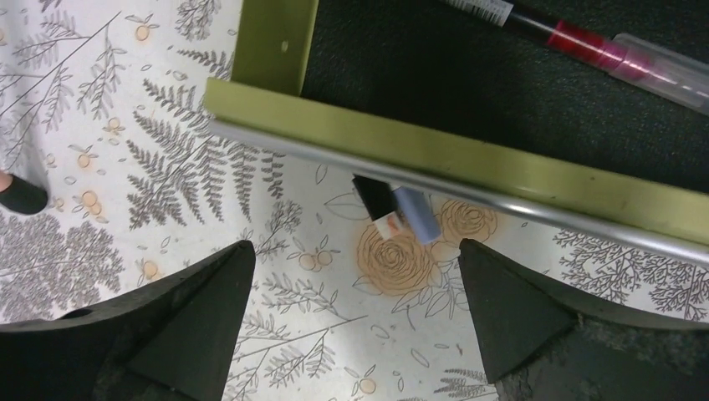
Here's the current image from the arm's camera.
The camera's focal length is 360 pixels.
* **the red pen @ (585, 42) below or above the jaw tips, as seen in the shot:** above
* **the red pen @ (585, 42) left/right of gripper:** right
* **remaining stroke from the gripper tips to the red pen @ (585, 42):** 5 cm
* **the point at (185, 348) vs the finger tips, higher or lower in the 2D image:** lower
